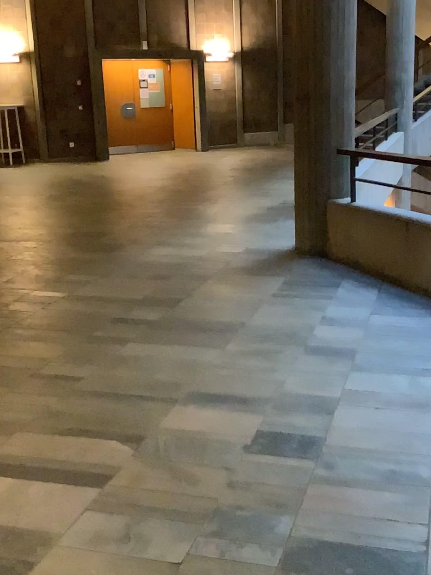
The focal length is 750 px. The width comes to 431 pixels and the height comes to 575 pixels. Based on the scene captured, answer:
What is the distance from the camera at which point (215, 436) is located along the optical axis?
3.30 meters

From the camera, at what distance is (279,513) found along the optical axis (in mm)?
2685

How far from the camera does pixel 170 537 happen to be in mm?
2575

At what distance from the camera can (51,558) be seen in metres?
2.50

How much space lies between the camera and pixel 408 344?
167 inches

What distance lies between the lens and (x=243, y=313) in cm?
494

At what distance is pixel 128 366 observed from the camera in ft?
13.6

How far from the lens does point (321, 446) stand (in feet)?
10.3

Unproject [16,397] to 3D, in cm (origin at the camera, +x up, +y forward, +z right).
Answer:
(-54, 378, -98)

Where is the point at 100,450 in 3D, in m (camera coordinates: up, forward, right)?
(-0.68, 3.21, -0.48)

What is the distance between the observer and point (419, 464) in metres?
2.95

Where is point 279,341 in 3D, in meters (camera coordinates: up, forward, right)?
(-0.32, 4.42, 0.38)
